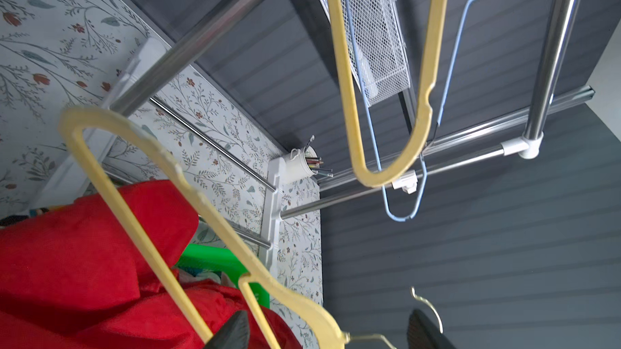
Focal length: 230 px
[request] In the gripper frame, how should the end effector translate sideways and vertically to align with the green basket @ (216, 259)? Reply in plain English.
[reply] Move 7.1 inches to the left and 6.8 inches down.
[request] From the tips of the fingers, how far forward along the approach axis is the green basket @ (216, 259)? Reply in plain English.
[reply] 8.9 inches in the pointing direction.
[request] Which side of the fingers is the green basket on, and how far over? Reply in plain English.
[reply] From here, 7.1 inches to the left.
